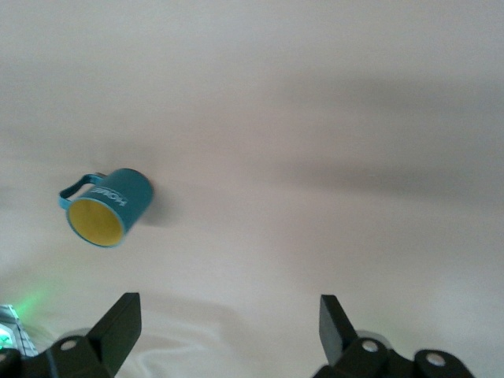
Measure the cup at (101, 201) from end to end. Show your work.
Physical span ≈ 11.6 cm
Endpoints: (78, 234), (126, 168)
Apparent span = √((126 - 78)² + (234 - 168)²) = 82 px
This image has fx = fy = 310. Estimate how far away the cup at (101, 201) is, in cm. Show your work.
Depth = focal length × physical span / apparent span = 310 × 11.6 / 82 = 43.9 cm
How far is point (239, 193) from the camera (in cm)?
45.6
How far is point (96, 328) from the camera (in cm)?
11.6
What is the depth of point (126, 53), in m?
0.381
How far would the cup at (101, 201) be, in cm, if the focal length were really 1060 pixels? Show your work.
Depth = focal length × physical span / apparent span = 1060 × 11.6 / 82 = 150.0 cm
